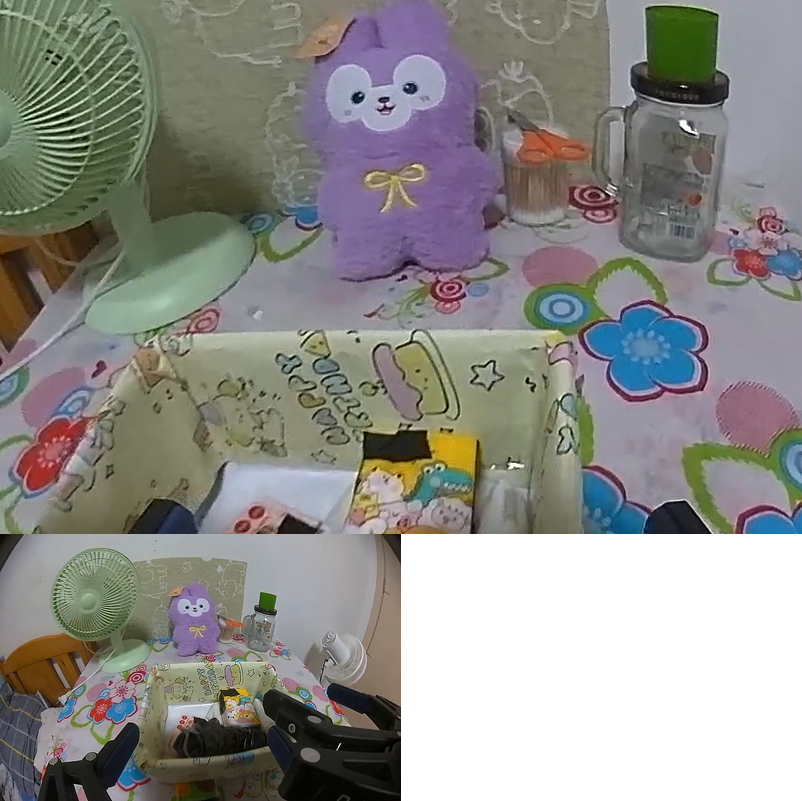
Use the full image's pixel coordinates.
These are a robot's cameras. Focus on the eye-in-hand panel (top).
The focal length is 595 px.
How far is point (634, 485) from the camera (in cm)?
28.2
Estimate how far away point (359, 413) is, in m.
0.27
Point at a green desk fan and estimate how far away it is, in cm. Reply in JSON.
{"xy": [29, 128], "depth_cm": 29.4}
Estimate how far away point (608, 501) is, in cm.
27.8
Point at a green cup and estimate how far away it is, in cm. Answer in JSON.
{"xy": [683, 45], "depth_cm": 32.6}
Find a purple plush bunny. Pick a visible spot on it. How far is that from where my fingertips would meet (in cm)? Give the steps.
Where the fingertips would meet: at (424, 508), depth ≈ 12.9 cm
Purple plush bunny: at (401, 148), depth ≈ 40.6 cm
Ahead = object depth − fingertip depth = 40.6 − 12.9 = 27.7 cm
Right of the fingertips ≈ -1.4 cm
Down from the fingertips ≈ -17.6 cm
Distance = √(ahead² + right² + down²) = √(27.7² + (-1.4)² + (-17.6)²) = 32.8 cm
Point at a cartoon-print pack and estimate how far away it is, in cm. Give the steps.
Position in the image: (414, 514)
Opposite edges: (351, 501), (473, 516)
Span in the image = √((473 − 351)² + (516 − 501)²) = 123 px
Real span ≈ 4.8 cm
Distance = focal length × real span ÷ span in the image = 595 × 4.8 ÷ 123 = 23.2 cm
